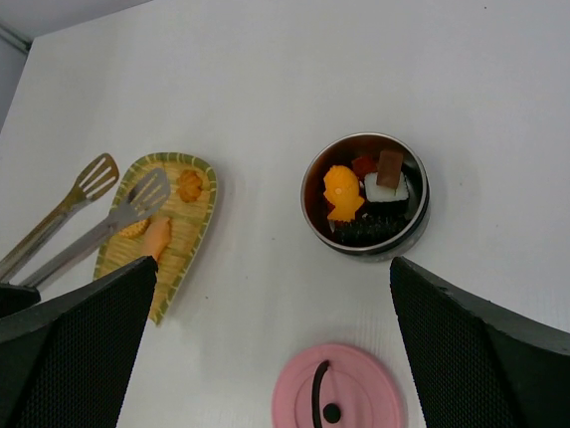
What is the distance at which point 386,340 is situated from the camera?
1.226 feet

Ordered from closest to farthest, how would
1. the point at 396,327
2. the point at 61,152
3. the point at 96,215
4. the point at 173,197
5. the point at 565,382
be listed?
1. the point at 565,382
2. the point at 396,327
3. the point at 173,197
4. the point at 96,215
5. the point at 61,152

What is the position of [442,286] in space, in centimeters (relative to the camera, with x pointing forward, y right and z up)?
(11.2, 4.5, -2.1)

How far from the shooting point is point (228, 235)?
18.95 inches

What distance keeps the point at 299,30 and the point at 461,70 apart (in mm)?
229

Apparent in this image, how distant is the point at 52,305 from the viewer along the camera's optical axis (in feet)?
0.31

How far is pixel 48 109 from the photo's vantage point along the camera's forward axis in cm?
73.3

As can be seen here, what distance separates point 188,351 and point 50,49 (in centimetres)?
72.8

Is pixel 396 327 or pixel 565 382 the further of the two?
pixel 396 327

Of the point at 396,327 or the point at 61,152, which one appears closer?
the point at 396,327

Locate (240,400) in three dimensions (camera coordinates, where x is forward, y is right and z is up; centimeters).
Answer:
(41.3, -4.7, -19.7)

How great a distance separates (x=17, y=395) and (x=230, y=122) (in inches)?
19.40

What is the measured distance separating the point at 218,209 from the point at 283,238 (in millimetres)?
102

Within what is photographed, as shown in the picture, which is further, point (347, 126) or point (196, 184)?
point (196, 184)

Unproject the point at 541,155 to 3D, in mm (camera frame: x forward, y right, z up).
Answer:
(368, 243, 55)

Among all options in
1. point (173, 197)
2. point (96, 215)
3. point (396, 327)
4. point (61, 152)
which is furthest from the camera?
point (61, 152)

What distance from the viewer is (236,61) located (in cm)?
56.9

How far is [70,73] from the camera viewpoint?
0.74m

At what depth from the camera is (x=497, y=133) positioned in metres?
0.39

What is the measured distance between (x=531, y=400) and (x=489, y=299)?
1.045ft

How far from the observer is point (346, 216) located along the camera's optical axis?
1.276 ft

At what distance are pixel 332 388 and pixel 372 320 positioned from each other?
74 mm

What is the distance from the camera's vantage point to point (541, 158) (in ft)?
1.20
